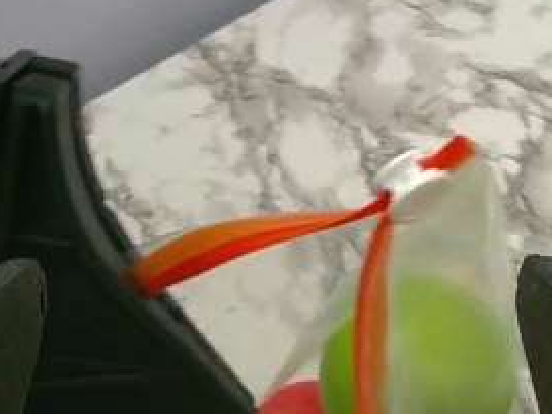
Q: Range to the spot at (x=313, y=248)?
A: From where the picture was taken, the spot at (x=313, y=248) is about 50.6 cm away.
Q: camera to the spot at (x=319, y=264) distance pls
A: Along the camera's viewing axis, the spot at (x=319, y=264) is 49.6 cm out.
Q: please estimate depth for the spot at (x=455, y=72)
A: In this image, the depth of the spot at (x=455, y=72) is roughly 57.9 cm.
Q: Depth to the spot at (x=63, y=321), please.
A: From the viewpoint of this photo, the spot at (x=63, y=321) is 21.0 cm away.
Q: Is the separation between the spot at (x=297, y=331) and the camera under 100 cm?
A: Yes.
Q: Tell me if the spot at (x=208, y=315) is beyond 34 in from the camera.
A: No.
